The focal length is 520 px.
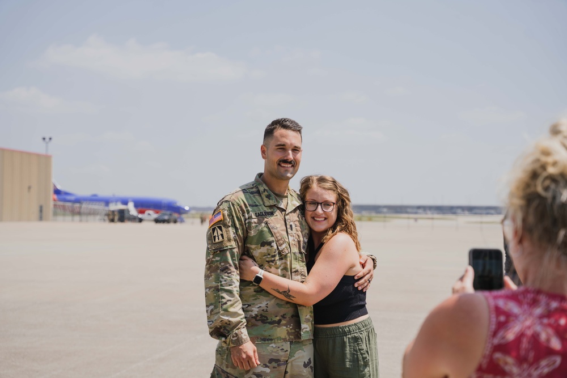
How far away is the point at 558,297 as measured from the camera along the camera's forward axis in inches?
53.5

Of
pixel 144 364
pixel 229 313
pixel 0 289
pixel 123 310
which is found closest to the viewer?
pixel 229 313

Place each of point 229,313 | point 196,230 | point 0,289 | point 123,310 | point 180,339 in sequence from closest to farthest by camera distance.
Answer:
point 229,313 → point 180,339 → point 123,310 → point 0,289 → point 196,230

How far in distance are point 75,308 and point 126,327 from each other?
197 cm

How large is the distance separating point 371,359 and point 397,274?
11422 mm

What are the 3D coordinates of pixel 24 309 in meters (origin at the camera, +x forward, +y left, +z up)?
(9.61, 4.80, -2.22)

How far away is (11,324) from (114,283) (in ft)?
14.1

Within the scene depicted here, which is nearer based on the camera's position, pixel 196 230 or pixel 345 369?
pixel 345 369

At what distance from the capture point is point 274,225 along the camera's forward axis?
3.45 m

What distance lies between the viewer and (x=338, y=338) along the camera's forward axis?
333 cm

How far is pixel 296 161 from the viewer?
3.58 meters

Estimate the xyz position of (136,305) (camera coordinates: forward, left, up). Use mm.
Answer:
(10047, 2834, -2247)

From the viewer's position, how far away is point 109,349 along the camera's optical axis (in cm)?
701

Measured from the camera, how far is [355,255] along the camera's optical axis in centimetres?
343

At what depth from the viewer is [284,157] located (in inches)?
139

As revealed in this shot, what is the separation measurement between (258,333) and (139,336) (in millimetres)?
5007

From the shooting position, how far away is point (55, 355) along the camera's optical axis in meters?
6.76

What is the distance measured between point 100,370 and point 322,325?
386 cm

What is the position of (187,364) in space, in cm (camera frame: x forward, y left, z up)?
(639, 118, -216)

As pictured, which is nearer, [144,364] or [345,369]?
[345,369]

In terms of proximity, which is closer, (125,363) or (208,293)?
(208,293)

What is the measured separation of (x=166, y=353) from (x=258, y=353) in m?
4.01

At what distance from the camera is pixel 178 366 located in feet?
20.7
